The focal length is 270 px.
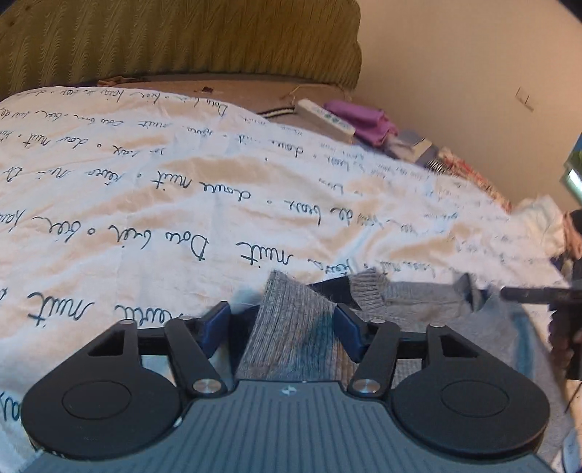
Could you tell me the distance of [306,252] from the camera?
226 mm

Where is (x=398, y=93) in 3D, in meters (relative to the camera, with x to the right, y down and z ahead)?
(0.790, -1.078, 1.590)

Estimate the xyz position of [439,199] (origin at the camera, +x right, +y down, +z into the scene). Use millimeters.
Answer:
(278, -83, 436)

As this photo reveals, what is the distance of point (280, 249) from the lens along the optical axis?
21.6cm

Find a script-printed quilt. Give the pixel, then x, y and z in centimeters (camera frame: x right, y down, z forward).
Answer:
(146, 218), at (-10.7, -2.0, 18.5)

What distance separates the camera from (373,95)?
170.0 centimetres

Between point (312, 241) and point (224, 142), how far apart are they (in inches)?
6.42

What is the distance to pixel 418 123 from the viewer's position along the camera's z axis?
1609 millimetres

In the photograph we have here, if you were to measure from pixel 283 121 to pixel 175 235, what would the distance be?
503 millimetres

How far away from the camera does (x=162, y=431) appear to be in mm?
42

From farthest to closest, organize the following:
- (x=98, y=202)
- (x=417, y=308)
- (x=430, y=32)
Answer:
(x=430, y=32) > (x=417, y=308) > (x=98, y=202)

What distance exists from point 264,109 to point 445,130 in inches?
60.29

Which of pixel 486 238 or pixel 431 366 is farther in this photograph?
pixel 486 238

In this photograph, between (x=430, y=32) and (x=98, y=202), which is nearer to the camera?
(x=98, y=202)

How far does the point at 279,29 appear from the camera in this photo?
797 mm

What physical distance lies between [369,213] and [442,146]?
1.736 metres

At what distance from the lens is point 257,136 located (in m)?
0.339

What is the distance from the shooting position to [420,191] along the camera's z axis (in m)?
0.431

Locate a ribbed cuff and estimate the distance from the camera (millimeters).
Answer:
(366,291), 212 millimeters
